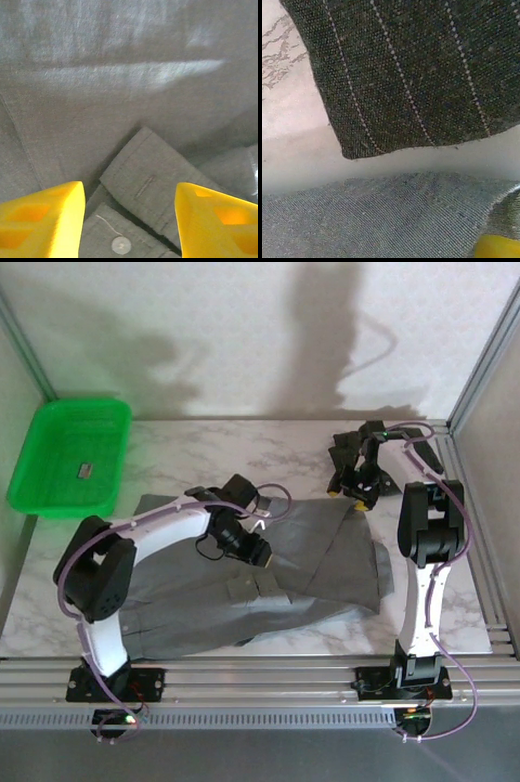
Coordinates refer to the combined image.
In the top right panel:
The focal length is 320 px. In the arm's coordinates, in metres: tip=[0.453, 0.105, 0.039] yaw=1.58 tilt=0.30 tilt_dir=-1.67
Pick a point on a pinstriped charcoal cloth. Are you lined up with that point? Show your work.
Pinstriped charcoal cloth: pixel (446, 36)
Where the gripper would land: (371, 240)
Gap right in the image ≈ 0.018 m
Gap up in the image ≈ 0.063 m
Image right, in the arm's axes = (cos(yaw), sin(yaw)) = (cos(1.58), sin(1.58)) = (-0.009, 1.000)
Image up, in the arm's axes = (-sin(yaw), cos(yaw)) = (-1.000, -0.009)
Move = gap right * image right + gap up * image up = 0.018 * (-0.009, 1.000) + 0.063 * (-1.000, -0.009) = (-0.063, 0.017) m
Target = tip + move = (0.453, 0.105) + (-0.063, 0.017) = (0.390, 0.122) m
Distance to move = sqrt((-0.063)^2 + 0.017^2) = 0.065 m
Lined up (within 0.02 m)? 0.065 >= 0.02, so no
